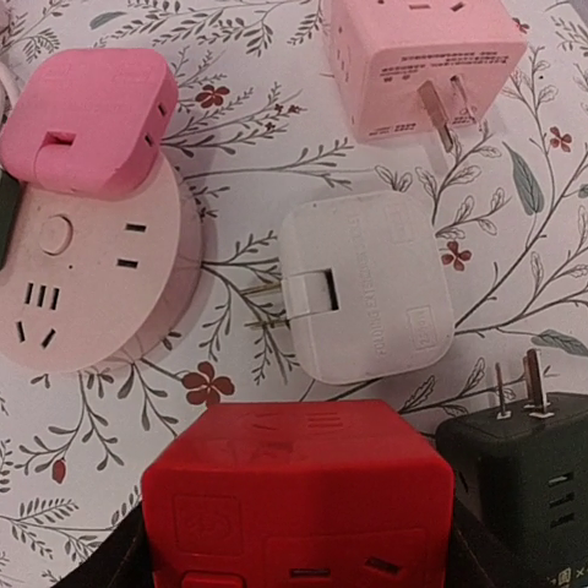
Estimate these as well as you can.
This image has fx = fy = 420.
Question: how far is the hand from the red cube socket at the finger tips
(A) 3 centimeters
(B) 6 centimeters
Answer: A

